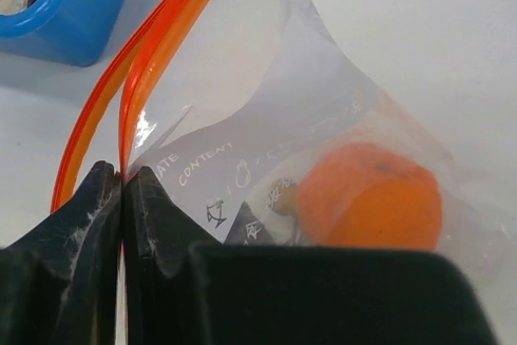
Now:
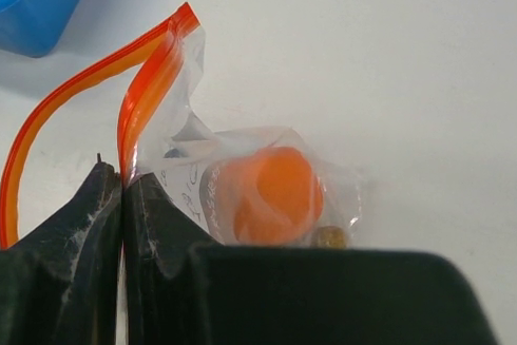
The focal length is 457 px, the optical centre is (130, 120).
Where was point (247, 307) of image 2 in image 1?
on the gripper
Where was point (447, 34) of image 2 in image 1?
out of view
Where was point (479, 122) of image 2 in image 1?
out of view
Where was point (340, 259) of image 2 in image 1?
on the gripper
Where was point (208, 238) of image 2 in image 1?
on the gripper
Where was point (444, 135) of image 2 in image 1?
out of view
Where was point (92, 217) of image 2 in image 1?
on the gripper
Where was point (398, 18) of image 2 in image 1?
out of view
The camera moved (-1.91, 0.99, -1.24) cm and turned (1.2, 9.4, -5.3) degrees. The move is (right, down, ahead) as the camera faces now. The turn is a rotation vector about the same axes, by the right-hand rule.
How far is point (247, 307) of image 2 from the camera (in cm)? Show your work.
In image 1: it moves with the camera, so can't triangulate
Estimated depth ≈ 3.2 cm
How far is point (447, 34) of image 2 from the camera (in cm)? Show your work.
In image 1: out of view, so can't triangulate
Estimated depth ≈ 37.4 cm
